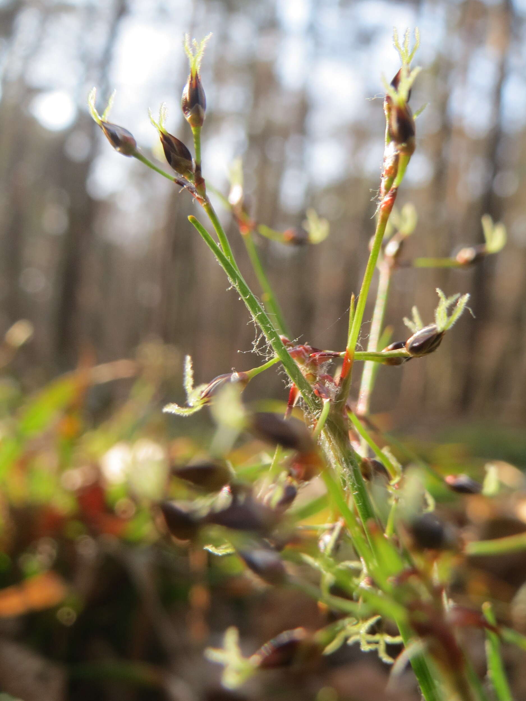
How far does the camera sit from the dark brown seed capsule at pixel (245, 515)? 39mm
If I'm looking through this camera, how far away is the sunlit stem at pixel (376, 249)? 47mm
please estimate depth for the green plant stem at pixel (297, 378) 47mm
